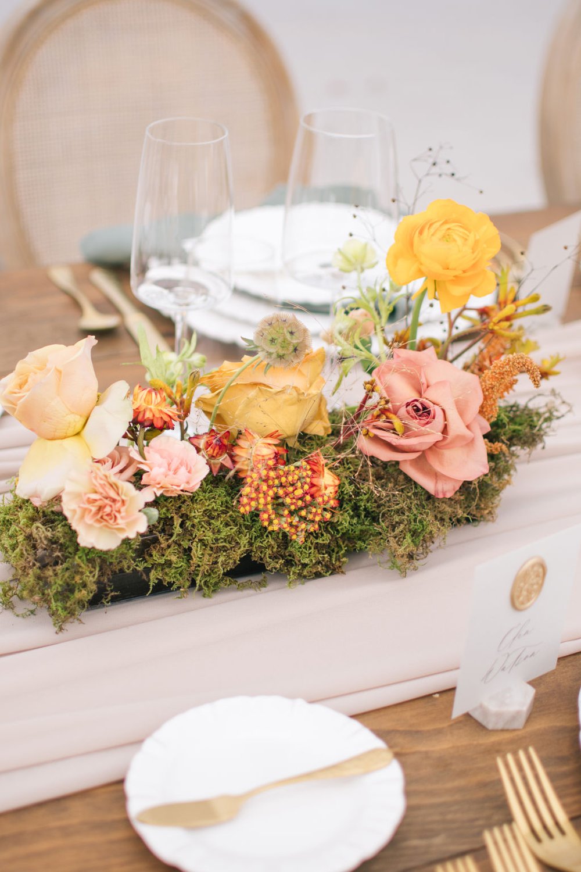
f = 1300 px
### Where along the depth axis is the black rectangular planter at pixel (141,581), counting from the camera?
1. 1.668 m
2. 0.854 m
2

### What is the distance between the camera and the gold knife at pixel (237,800)?
1. 0.714 m
2. 0.363 m
3. 1.403 m
1

### how far away is the wine glass at pixel (183,219) from the camera in this shot
1. 0.113 m
2. 0.484 m
3. 0.999 m
4. 0.234 m
3

### Point (27,306) and the gold wax seal at pixel (528,583): which one is nearer to the camera?
1. point (27,306)
2. the gold wax seal at pixel (528,583)
2

### Depth to point (200,280), please.
1. 1.031 m
2. 2.052 m
1

### Can you see whether point (185,508) or point (323,155) is farther from the camera?
1. point (323,155)
2. point (185,508)
1

### how far is the black rectangular planter at pixel (141,581) from the gold wax seal at pixel (528,583) in real life
1. 0.252 m
2. 0.149 m
1

